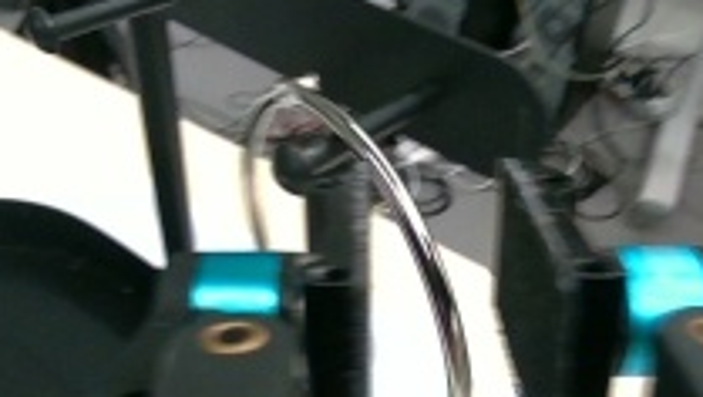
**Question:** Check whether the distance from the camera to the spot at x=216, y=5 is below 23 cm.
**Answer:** Yes.

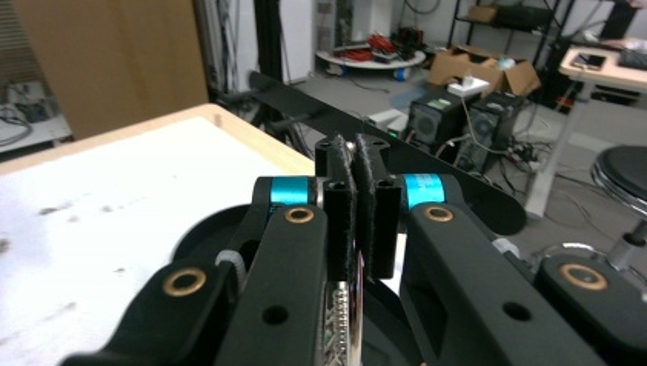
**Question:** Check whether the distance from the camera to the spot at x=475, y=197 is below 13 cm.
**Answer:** No.

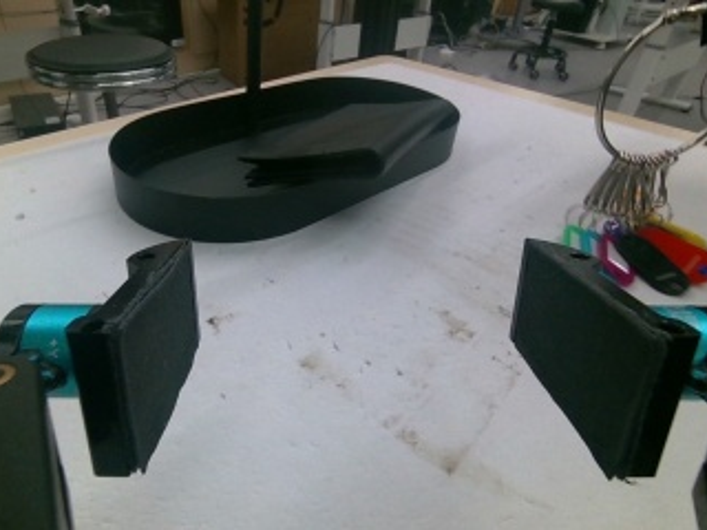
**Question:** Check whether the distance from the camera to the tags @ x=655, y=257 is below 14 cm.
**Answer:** No.

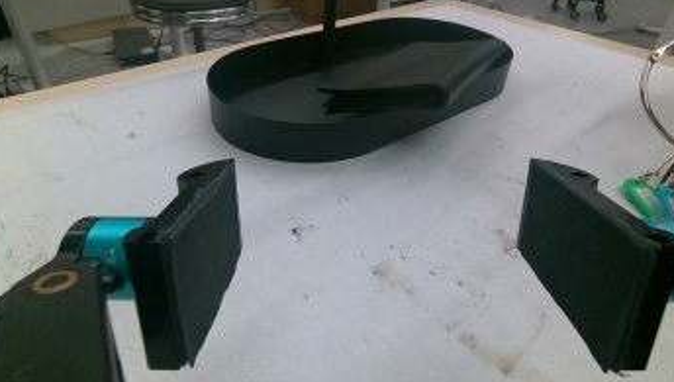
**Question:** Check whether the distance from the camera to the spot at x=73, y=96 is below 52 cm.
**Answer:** Yes.

